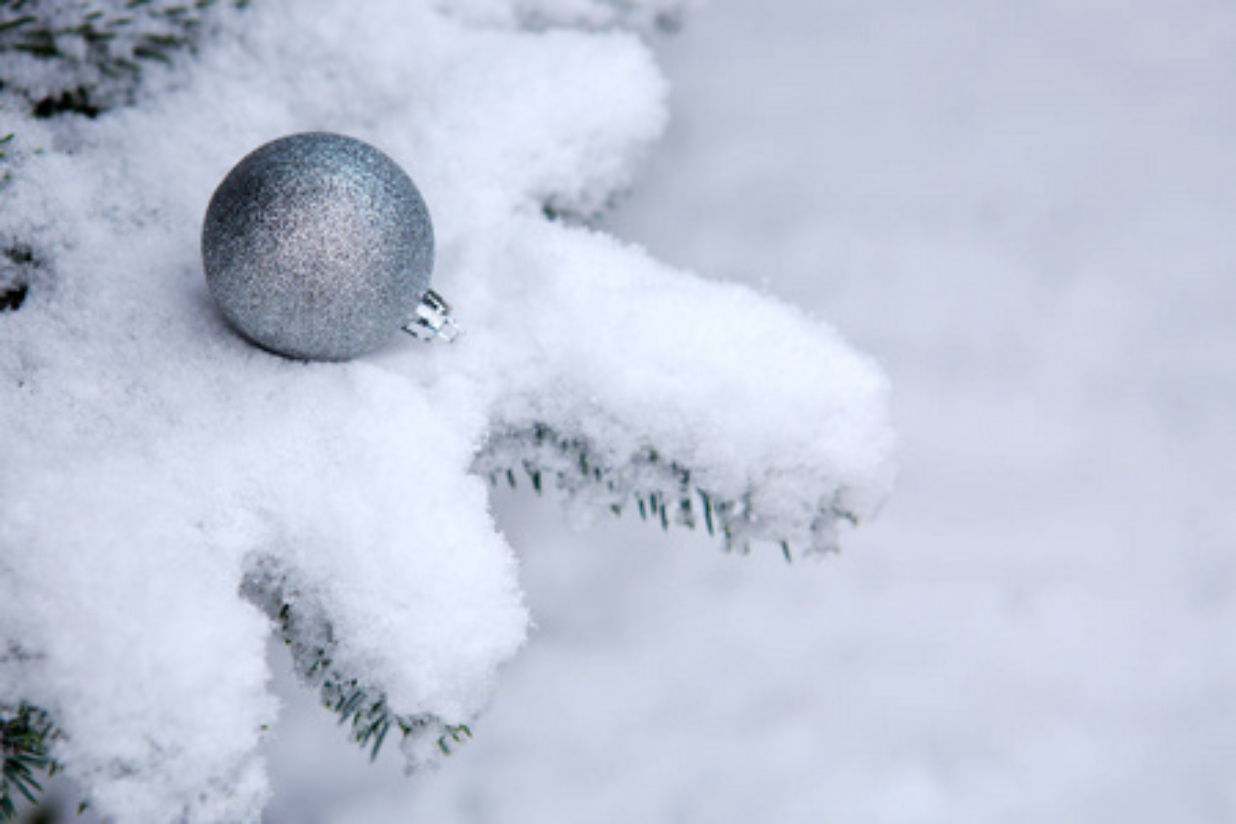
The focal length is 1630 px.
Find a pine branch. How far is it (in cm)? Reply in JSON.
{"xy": [638, 487], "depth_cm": 43.4}
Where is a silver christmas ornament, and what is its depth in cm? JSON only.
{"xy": [322, 251], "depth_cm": 40.2}
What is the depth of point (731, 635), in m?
0.57
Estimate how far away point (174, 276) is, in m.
0.44
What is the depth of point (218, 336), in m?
0.43
